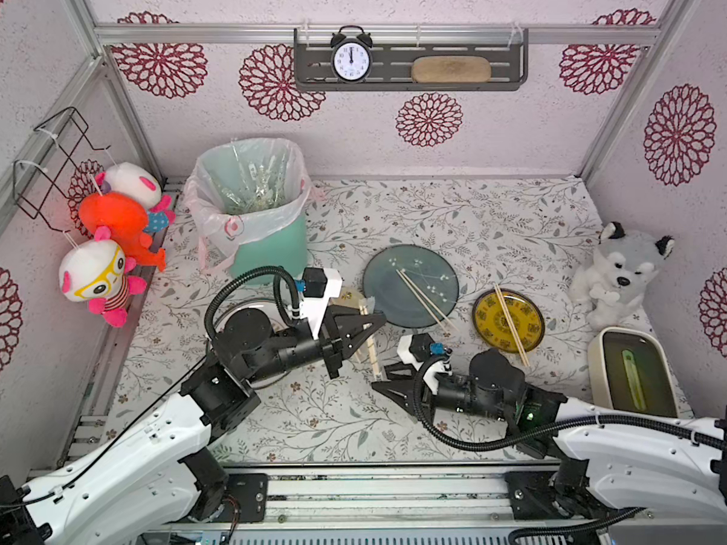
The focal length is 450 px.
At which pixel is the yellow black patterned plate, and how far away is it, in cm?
(490, 322), 96.3 cm
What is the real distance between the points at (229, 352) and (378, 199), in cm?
73.6
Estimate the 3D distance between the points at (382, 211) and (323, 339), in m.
0.630
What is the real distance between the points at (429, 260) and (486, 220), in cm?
21.0
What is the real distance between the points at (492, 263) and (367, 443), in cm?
49.8
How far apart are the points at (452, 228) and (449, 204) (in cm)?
8.0
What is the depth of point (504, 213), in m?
1.163
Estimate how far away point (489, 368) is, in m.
0.605
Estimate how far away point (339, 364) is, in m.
0.601
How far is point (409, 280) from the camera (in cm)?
101.8
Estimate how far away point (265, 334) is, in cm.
53.7
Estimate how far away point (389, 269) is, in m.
1.046
